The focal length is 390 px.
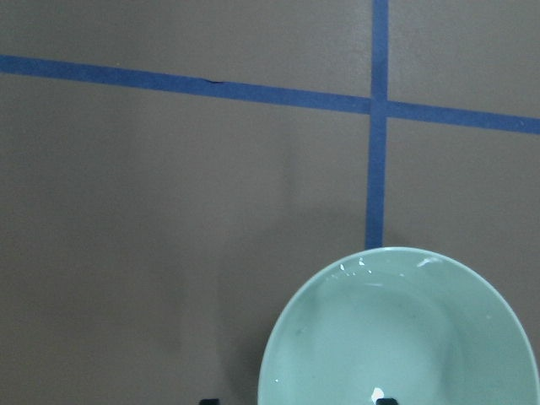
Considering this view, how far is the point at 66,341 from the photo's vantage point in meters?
0.196

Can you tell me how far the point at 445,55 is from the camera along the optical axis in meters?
0.234

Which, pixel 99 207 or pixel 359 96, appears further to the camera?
pixel 359 96

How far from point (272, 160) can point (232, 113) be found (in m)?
0.035

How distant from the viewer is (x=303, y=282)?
21.0 centimetres

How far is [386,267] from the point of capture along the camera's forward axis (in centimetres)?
19.1

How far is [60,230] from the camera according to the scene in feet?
0.665

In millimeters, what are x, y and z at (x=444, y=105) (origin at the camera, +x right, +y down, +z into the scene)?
(102, -58, 230)

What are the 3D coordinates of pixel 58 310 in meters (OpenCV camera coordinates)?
(-0.107, 0.054, 0.198)

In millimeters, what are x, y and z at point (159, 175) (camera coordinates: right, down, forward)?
(-60, -16, 210)

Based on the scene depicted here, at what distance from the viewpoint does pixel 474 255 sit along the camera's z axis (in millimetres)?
219

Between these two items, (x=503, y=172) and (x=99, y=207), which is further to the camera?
(x=503, y=172)

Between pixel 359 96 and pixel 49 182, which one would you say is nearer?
pixel 49 182

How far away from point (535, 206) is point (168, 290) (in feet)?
0.696

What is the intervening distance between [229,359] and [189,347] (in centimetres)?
2.2

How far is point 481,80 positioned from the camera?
234 millimetres

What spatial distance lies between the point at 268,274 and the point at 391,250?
69 mm

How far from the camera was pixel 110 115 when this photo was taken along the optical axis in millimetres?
212

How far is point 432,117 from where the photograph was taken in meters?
0.228

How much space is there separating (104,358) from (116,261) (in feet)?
0.158

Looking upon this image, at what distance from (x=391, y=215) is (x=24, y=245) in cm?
19.5
